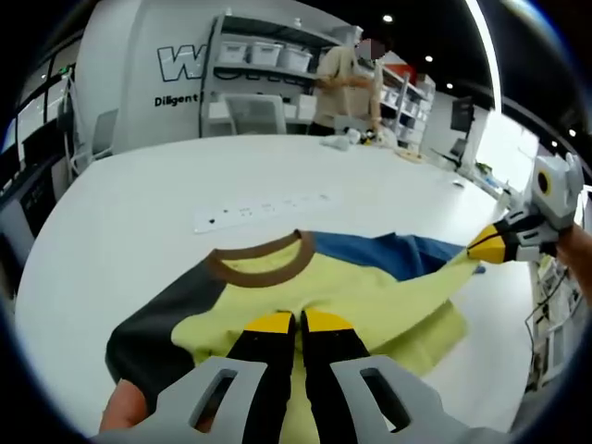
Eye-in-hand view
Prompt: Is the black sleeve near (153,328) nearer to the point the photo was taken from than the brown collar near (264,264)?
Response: yes

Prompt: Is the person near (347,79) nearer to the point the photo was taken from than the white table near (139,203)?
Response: no

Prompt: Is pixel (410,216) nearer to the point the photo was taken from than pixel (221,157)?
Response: yes

